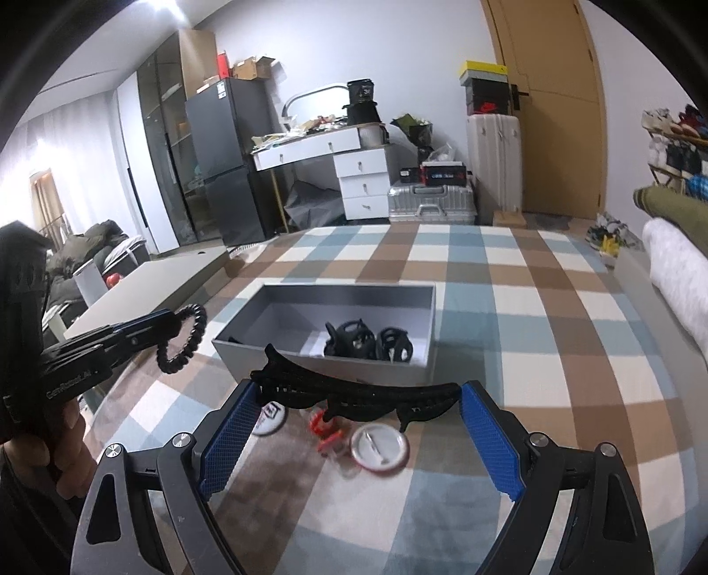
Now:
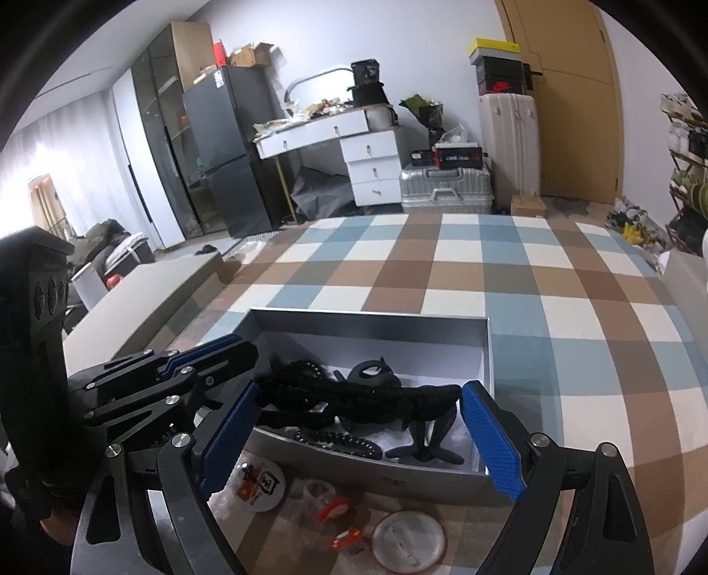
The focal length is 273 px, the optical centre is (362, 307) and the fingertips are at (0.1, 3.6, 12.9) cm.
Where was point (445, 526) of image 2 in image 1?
[407, 437]
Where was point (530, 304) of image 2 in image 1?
[483, 290]
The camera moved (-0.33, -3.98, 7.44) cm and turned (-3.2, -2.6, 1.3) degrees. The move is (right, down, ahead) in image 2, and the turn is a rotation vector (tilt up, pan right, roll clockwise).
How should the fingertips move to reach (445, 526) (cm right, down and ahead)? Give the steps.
In image 1: (407, 437)
Lens distortion: too large to triangulate
Depth by eye: about 11.3 cm
Right of the camera: about 4.7 cm
Down from the camera: about 12.5 cm
Offset = (right, down, depth) - fingertips = (4.7, 12.5, 11.3) - (0.1, 3.6, 12.9) = (4.6, 8.9, -1.6) cm
Between the fingers? no
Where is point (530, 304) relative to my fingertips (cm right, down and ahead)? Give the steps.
In image 1: (483, 290)
Lens distortion: significant, but it mostly cancels in the depth
With the camera's turn undone = (483, 290) rotated by (3.2, 2.6, -1.3) degrees = (498, 271)
Parallax in y = 271 - 304 = -33 px
Pixels from centre = 271 - 307 = -36 px
Depth = (focal length * move down - pixels from centre * move ahead) / parallax = (273 * (-3.98) - (-36) * 7.44) / (-33) = (-1086.54 - (-267.84)) / (-33) = -818.7 / (-33) = 24.8 cm
Right of the camera: about 17.6 cm
Down from the camera: about -0.4 cm
Offset = (right, down, depth) - fingertips = (17.6, -0.4, 24.8) - (0.1, 3.6, 12.9) = (17.5, -4.0, 11.9) cm
Between the fingers? no
